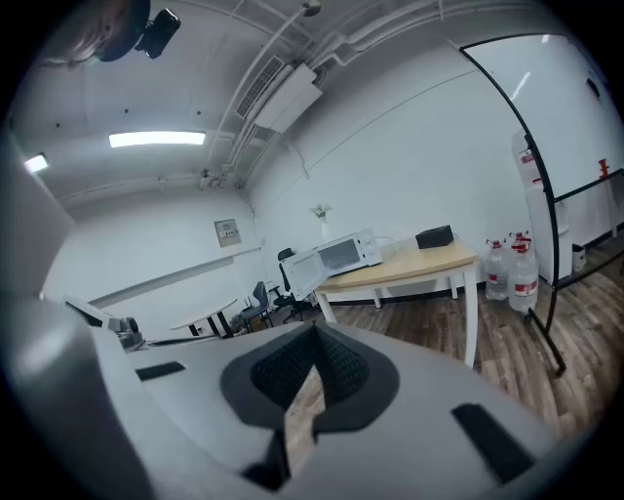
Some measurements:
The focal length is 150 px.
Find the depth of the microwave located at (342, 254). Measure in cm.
107.5 centimetres
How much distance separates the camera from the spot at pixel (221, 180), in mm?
2701 millimetres
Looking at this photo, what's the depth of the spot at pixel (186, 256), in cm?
215.7 centimetres
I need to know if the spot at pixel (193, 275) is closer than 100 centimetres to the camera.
No
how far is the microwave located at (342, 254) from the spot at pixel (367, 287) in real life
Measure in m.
0.345 metres
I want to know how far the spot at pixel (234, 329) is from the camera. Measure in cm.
243.2 centimetres
